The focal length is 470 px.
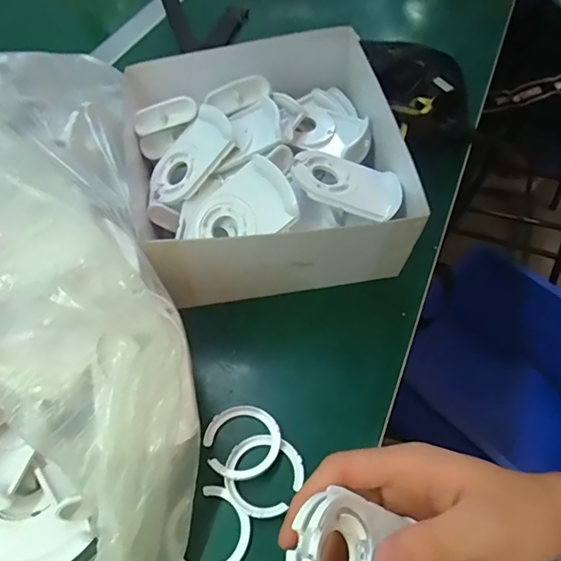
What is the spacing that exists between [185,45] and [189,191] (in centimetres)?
33.8

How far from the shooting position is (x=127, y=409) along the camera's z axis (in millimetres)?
252

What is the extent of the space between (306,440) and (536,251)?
1237 mm

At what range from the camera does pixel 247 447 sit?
319 millimetres

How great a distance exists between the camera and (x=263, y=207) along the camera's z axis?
0.335m

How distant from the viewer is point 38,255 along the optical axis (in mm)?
263

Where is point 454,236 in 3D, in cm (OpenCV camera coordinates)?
(50.6, -12.9, 137.0)

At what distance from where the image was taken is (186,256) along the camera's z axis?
1.055 ft

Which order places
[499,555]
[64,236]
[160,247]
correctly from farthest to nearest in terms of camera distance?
[160,247] → [64,236] → [499,555]

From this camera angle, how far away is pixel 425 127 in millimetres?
437

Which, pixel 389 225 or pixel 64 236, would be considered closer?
pixel 64 236

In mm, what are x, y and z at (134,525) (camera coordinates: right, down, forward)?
(-74, 124, 238)

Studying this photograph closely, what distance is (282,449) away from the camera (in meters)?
0.319

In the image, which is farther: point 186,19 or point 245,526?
point 186,19

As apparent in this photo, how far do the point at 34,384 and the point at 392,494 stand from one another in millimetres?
195

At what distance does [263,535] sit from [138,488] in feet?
0.299

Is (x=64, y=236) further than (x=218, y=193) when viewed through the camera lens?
No

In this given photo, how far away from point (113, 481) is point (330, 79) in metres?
0.374

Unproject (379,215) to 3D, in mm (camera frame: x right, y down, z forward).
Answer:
(71, -47, 341)

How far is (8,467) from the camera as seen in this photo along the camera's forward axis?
0.283 metres

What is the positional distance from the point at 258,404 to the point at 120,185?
188mm

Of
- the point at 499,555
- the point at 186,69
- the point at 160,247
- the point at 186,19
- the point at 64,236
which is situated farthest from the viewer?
the point at 186,19

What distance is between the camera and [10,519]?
28.1 cm
